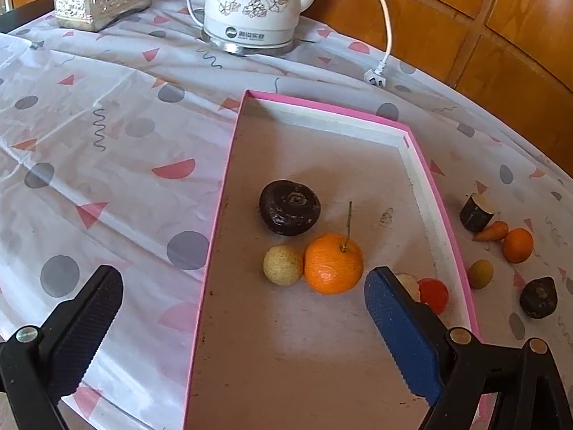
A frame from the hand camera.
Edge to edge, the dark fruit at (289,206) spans 4.5 cm.
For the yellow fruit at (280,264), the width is 2.5 cm.
